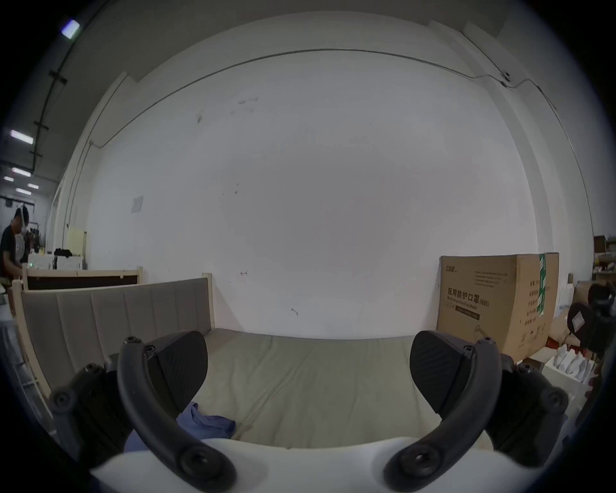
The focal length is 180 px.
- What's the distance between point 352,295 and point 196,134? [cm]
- 188.4 cm
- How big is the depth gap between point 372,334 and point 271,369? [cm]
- 33.2 cm
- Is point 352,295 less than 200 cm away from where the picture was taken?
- yes
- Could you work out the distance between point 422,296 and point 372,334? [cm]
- 39.6 cm
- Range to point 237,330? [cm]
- 110.4 cm
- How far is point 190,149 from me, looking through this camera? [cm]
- 126.6 cm
